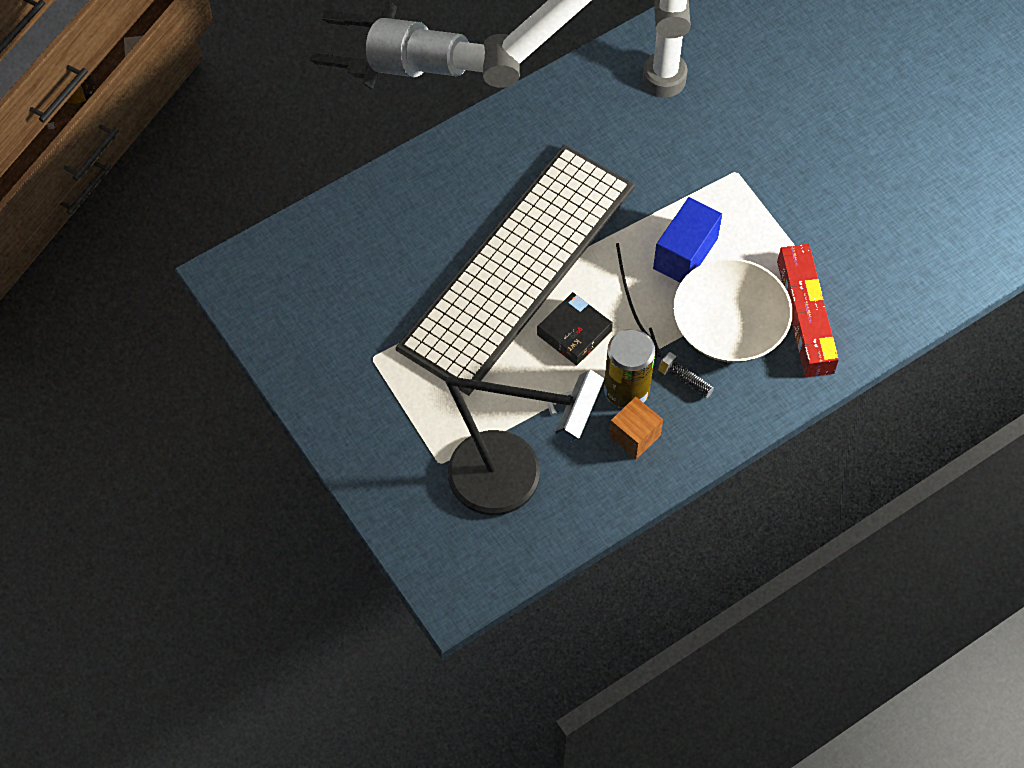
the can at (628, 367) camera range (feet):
8.7
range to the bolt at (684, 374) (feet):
9.0
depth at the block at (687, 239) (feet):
9.2
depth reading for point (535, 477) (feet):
8.8
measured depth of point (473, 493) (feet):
8.7
